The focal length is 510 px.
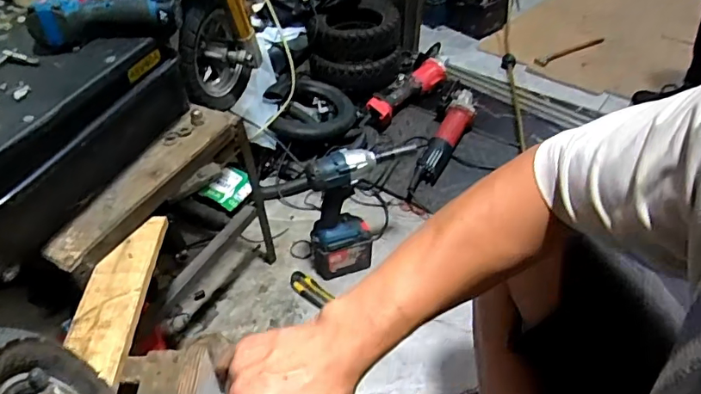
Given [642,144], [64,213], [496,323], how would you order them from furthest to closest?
[64,213] > [496,323] > [642,144]

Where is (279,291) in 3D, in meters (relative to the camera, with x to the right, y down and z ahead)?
(-0.145, 0.193, 1.047)

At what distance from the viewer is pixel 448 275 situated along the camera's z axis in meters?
0.421

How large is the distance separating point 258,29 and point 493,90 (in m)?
0.691

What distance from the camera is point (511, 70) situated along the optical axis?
1555mm

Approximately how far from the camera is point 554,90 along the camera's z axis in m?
1.490

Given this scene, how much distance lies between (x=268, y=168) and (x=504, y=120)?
63.1 cm

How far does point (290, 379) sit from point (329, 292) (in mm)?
634

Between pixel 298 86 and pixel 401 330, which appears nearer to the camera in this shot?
pixel 401 330

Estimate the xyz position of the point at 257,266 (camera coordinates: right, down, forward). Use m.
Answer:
(-0.197, 0.147, 1.089)

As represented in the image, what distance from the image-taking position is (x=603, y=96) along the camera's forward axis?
1421 millimetres

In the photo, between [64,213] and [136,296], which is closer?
[136,296]

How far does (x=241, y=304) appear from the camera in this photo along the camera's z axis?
1.016 m

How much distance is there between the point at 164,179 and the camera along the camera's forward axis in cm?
72.5

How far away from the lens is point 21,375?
1.188 feet

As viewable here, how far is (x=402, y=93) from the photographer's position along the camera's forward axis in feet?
4.469

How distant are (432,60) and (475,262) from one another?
1.133 meters

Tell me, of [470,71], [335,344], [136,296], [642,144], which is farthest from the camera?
[470,71]

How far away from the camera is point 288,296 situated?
1036 mm

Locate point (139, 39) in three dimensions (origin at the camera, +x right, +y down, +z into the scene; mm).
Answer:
(-288, -216, 700)

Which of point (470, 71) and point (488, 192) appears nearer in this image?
point (488, 192)

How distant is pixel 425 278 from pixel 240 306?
671 millimetres

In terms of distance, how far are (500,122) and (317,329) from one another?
3.501ft
